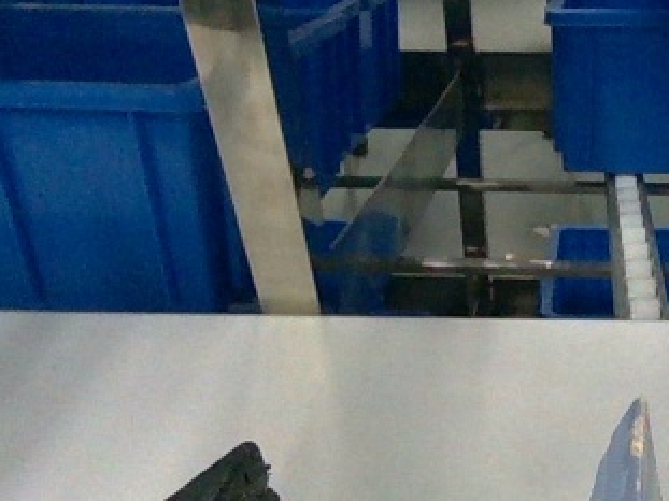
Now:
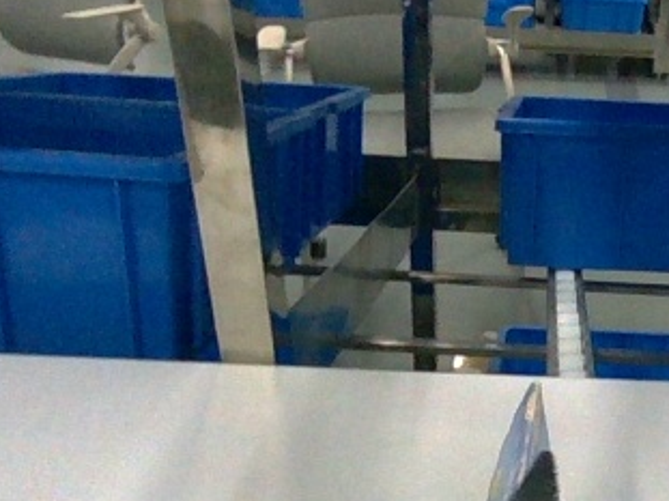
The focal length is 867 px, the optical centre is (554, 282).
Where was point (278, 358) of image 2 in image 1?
[323, 300]
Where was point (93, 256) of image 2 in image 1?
[115, 198]
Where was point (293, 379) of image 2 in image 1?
[342, 332]
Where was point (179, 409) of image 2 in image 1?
[220, 372]
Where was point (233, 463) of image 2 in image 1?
[282, 435]
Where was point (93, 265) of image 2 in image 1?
[116, 207]
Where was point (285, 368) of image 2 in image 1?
[331, 319]
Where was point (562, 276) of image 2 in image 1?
[623, 183]
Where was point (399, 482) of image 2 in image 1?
[466, 454]
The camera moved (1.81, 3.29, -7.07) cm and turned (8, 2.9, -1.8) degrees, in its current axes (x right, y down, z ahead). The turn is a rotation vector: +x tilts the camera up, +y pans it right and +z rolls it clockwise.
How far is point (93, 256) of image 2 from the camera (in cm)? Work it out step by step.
Same point in image 1: (115, 198)
Lens distortion: small
Without the rotation = (115, 198) rotated by (-8, -2.9, 1.8) degrees = (62, 304)
Shift in y = 304 - 256 = 48 px
Pixels from centre = 304 - 282 = 22 px
Depth = (focal length × move down - pixels from centre × move ahead) / shift = (867 × 3.29 - 22 × (-7.07)) / 48 = (2852.43 - (-155.54)) / 48 = 3007.97 / 48 = 62.7 cm
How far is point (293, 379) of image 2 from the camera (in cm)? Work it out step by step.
Same point in image 1: (342, 332)
Lens distortion: small
Without the rotation = (342, 332) rotated by (-8, -2.9, 1.8) degrees = (287, 449)
Shift in y = 449 - 379 = 70 px
Pixels from centre = 449 - 282 = 167 px
Depth = (focal length × move down - pixels from centre × move ahead) / shift = (867 × 3.29 - 167 × (-7.07)) / 70 = (2852.43 - (-1180.69)) / 70 = 4033.12 / 70 = 57.6 cm
